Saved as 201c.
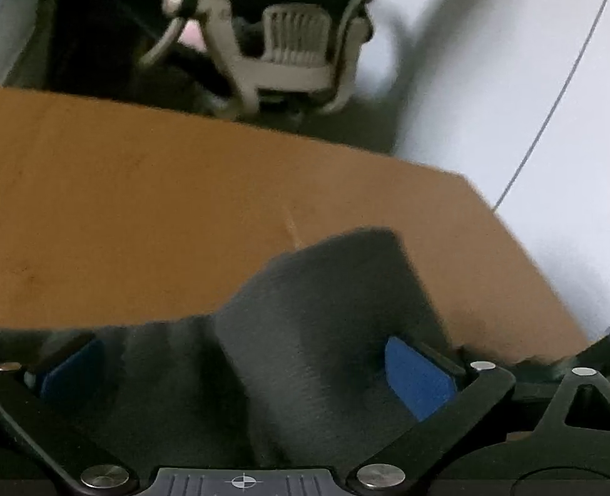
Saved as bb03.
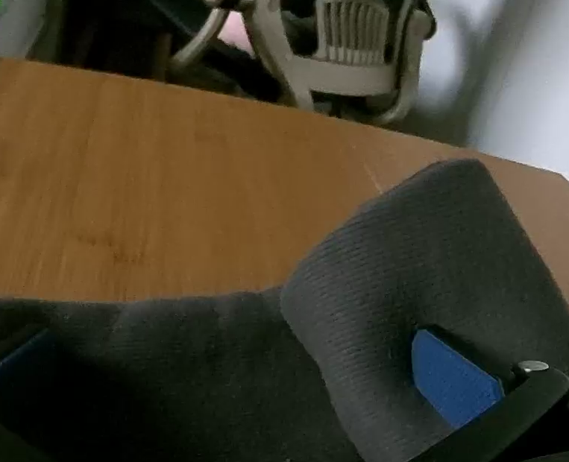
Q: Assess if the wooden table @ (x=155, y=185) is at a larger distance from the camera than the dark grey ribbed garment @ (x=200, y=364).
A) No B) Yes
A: B
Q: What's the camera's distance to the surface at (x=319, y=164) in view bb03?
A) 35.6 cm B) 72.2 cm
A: A
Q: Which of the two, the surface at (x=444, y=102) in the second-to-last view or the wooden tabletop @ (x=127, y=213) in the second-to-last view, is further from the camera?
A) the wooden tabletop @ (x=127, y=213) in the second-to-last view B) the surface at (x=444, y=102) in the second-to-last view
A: B
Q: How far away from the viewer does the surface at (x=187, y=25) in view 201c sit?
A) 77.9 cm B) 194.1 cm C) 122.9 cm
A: A
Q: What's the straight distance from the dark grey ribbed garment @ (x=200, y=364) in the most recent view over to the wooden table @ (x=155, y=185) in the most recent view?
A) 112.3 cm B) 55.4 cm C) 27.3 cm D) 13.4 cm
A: D
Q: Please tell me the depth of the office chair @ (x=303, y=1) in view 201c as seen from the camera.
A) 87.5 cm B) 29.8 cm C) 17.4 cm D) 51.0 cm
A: A
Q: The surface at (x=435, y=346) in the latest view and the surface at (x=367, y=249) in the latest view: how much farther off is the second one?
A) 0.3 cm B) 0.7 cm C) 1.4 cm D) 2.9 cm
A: D
